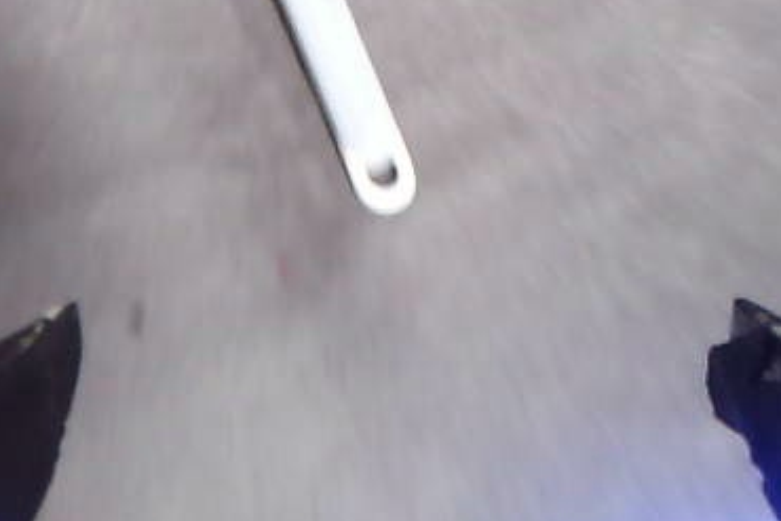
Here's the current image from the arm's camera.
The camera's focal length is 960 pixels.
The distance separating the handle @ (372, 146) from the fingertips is 161 mm.
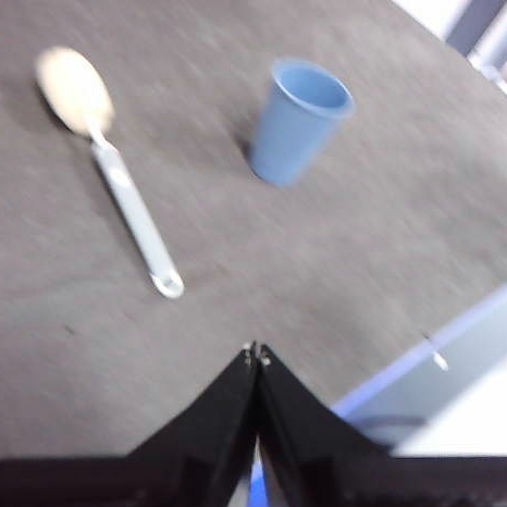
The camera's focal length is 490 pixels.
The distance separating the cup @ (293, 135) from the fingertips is 376 mm.
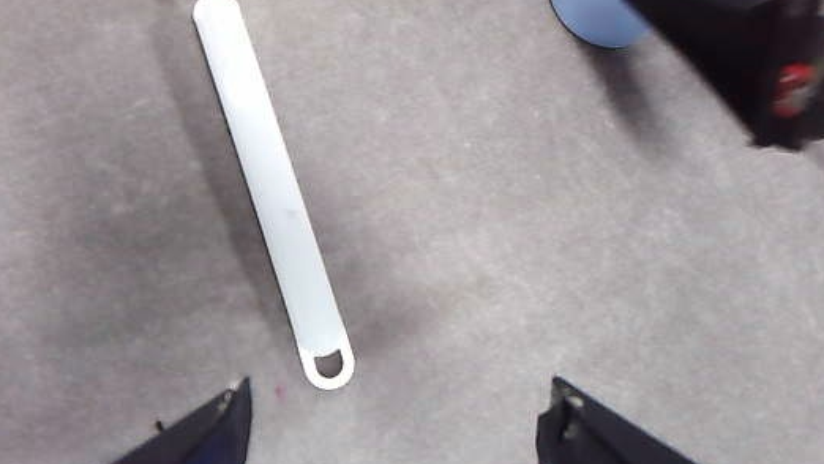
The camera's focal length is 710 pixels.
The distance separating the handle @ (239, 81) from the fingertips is 197 mm.
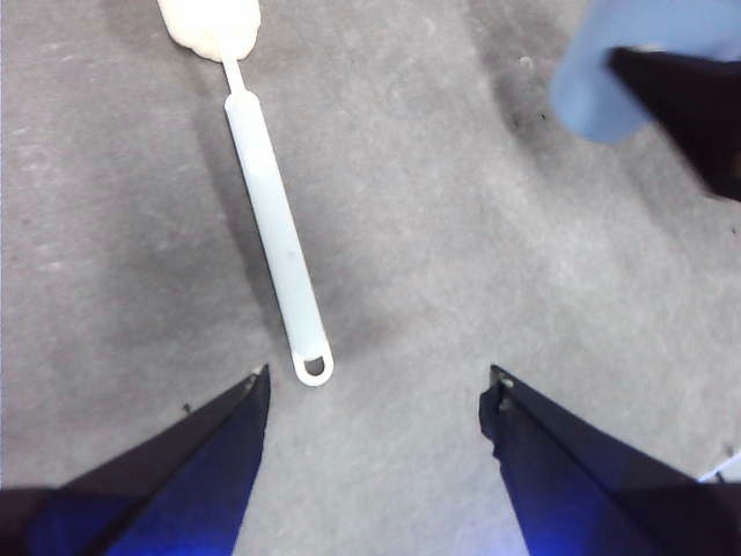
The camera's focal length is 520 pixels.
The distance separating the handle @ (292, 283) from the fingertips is 146 mm.
